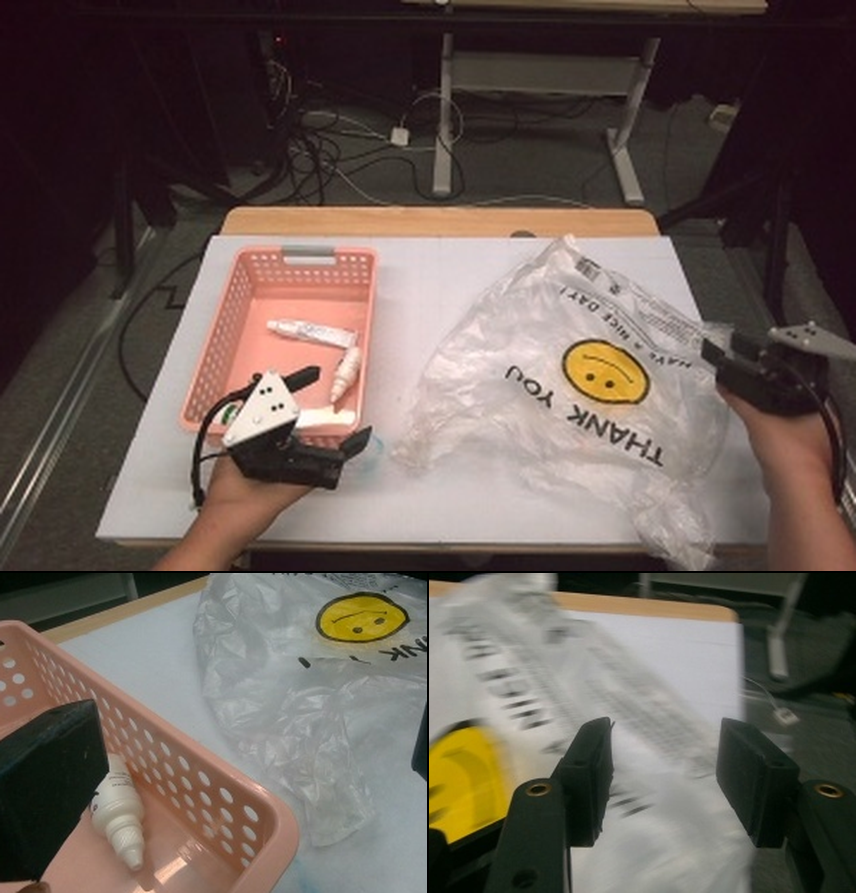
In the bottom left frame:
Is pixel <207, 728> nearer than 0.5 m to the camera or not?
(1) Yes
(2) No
1
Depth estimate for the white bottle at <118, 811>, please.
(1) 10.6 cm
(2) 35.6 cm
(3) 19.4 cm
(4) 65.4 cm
3
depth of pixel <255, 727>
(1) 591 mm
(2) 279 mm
2
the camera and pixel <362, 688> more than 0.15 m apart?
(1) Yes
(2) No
1
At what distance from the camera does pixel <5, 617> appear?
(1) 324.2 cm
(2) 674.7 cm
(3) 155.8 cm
3
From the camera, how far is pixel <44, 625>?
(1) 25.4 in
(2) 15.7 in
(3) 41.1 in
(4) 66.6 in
4
